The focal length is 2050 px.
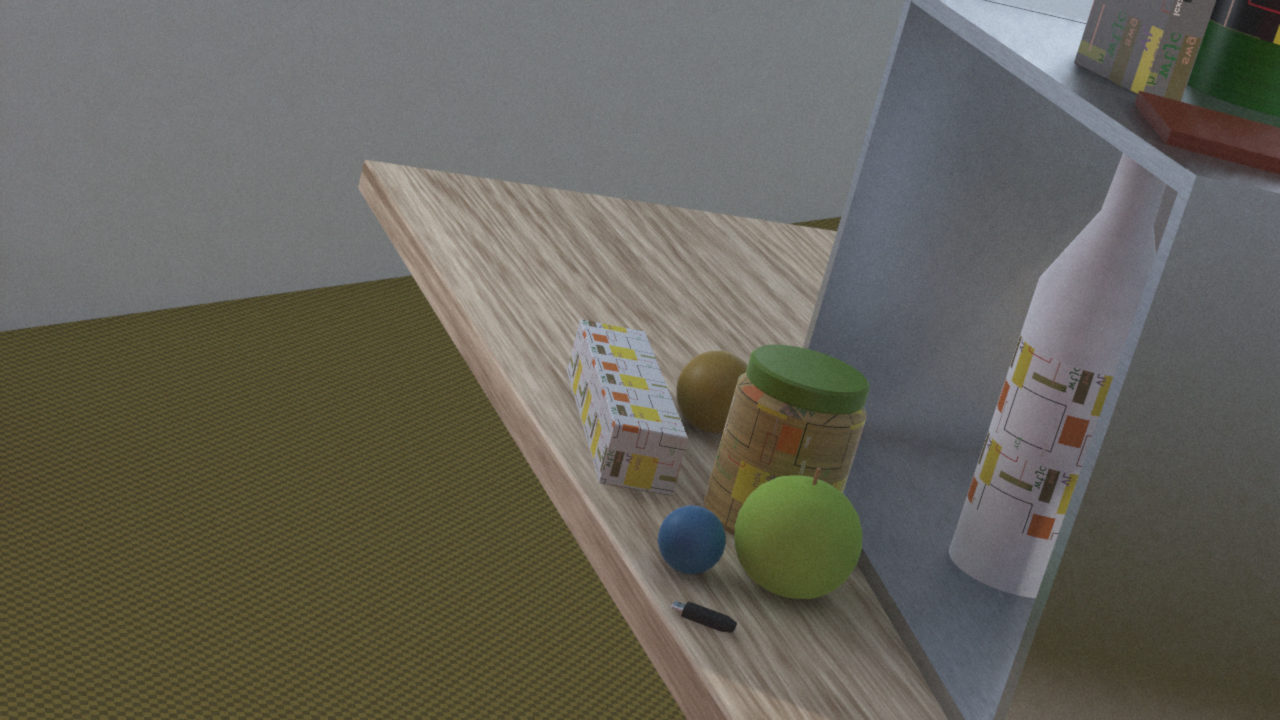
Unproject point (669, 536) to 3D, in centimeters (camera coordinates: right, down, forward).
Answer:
(1.7, 10.2, 118.2)

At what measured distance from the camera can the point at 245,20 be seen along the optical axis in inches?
152.59

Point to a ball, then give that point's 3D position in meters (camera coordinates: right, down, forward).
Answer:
(709, 388), at (0.047, 0.019, 1.394)

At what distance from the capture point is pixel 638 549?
47.81 inches

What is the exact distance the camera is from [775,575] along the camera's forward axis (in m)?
1.174

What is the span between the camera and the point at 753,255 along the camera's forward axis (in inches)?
74.13

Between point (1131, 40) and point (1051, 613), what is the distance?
335 mm

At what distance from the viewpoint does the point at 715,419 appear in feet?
4.595

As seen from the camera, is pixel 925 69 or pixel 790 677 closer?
pixel 790 677

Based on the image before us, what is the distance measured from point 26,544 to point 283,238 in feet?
4.342

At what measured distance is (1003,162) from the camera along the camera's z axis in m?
1.406

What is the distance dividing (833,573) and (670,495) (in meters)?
0.161

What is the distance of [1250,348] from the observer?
0.986 meters

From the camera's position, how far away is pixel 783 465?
1.240 meters

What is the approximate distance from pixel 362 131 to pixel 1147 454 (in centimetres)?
340.4

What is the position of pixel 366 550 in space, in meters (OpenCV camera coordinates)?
(-0.433, 0.302, 3.249)

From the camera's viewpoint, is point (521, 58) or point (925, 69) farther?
point (521, 58)

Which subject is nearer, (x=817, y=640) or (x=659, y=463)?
(x=817, y=640)

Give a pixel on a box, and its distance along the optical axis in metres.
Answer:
(626,409), 1.308 metres
